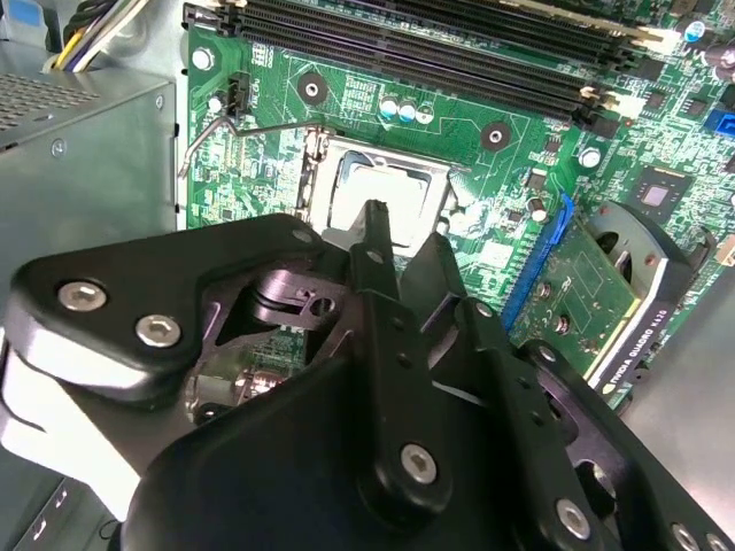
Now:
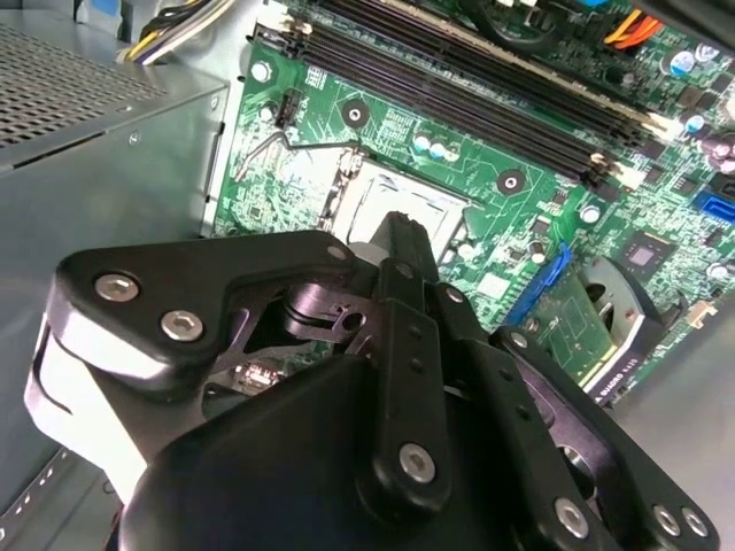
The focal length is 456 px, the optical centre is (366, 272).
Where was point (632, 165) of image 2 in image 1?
[629, 93]
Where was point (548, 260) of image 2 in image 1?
[550, 216]
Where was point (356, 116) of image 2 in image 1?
[314, 91]
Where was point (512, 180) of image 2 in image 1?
[497, 134]
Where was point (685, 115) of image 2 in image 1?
[681, 24]
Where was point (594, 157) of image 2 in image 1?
[584, 92]
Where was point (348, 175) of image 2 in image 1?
[316, 157]
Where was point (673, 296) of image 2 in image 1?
[697, 235]
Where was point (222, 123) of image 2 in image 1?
[175, 124]
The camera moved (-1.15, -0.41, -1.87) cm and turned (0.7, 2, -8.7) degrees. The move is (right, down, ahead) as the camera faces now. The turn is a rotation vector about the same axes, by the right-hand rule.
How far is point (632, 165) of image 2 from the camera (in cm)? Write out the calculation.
Same point in image 1: (629, 93)
Lens distortion: small
Without the rotation = (629, 93) rotated by (-0.7, -2, 8.7) degrees = (630, 142)
Shift in y = 142 - 165 = -23 px
Pixels from centre = 142 - 272 = -130 px
Depth = (focal length * move down - pixels from centre * move ahead) / shift = (456 * (-0.41) - (-130) * (-1.87)) / (-23) = (-186.96 - 243.1) / (-23) = -430.06 / (-23) = 18.7 cm
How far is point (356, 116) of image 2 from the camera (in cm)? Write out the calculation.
Same point in image 1: (314, 91)
Lens distortion: small
Without the rotation = (314, 91) rotated by (-0.7, -2, 8.7) degrees = (326, 90)
Shift in x = 326 - 356 = -30 px
Pixels from centre = 326 - 366 = -40 px
Depth = (focal length * move right - pixels from centre * move ahead) / shift = (456 * (-1.15) - (-40) * (-1.87)) / (-30) = (-524.4 - 74.8) / (-30) = -599.2 / (-30) = 20.0 cm
